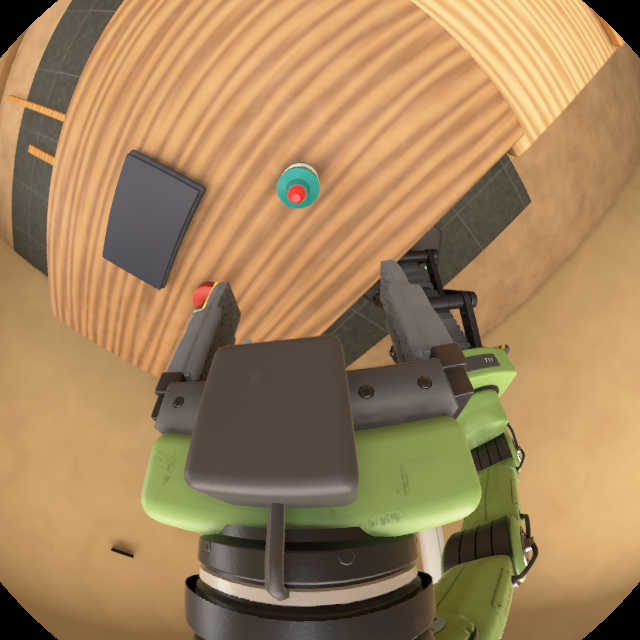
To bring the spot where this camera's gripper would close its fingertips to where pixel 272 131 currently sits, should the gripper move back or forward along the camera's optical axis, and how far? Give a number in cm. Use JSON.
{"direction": "forward", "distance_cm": 18.9}

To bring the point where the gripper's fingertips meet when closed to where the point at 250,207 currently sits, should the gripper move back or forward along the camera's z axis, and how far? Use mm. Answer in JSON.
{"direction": "forward", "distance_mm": 283}

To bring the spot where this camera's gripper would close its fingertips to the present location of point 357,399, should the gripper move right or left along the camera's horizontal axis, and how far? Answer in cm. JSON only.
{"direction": "right", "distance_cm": 1.9}

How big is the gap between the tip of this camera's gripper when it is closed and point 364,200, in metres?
0.366

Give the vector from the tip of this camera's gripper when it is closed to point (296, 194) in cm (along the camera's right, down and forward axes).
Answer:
(-1.8, -12.4, 10.4)

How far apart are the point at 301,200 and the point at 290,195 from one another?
0.015 metres

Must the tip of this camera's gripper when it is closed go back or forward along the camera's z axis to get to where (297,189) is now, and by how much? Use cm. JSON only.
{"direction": "forward", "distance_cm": 11.2}

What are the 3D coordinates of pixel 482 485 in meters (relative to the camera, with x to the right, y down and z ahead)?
(0.248, 0.253, 0.264)

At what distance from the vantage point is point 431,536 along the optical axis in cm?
33.5

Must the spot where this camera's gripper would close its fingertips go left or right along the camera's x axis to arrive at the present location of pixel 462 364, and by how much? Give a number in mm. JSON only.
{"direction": "right", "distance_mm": 61}

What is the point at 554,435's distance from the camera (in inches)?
39.59

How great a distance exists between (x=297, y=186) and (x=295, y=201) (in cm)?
2.5

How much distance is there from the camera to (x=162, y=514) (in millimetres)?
43

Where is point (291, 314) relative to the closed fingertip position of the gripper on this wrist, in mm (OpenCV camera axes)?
(-62, 6, 462)

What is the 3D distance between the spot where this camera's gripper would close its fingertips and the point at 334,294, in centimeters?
43.2

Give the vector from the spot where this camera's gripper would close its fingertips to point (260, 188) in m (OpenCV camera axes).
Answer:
(-0.103, -0.228, 0.259)

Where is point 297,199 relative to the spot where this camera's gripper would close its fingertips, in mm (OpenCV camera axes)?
(-17, -120, 108)

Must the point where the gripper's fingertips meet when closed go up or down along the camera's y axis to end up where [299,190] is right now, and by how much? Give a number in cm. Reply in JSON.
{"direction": "up", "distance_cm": 13.4}

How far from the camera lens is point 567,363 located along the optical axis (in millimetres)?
1129

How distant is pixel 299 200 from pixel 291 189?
0.022 m
